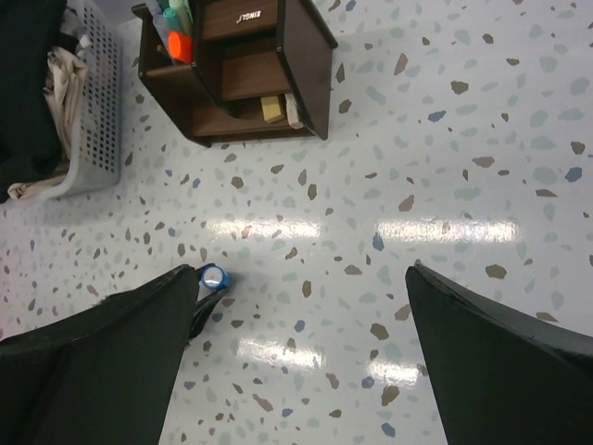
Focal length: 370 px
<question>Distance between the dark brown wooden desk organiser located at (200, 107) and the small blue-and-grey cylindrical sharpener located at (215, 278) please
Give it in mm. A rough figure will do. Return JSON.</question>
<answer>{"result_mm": 229}</answer>
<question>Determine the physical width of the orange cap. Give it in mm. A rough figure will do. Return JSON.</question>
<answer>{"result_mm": 23}</answer>
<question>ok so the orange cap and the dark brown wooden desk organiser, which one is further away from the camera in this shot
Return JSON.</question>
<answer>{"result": "dark brown wooden desk organiser"}</answer>
